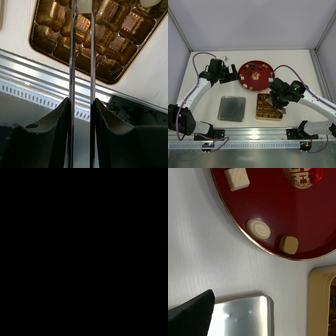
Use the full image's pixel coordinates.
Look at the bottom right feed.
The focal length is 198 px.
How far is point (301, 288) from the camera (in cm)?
36.7
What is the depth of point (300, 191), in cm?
32.2
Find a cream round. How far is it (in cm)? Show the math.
Pixel: (258, 228)
Edges: (258, 219), (258, 239)
Apparent span = 239 - 219 = 20 px
Real span ~ 2.8 cm
Depth = focal length * real span / apparent span = 198 * 2.8 / 20 = 27.7 cm
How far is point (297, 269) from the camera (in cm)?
35.4
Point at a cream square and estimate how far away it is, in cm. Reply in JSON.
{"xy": [237, 178], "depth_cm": 25.5}
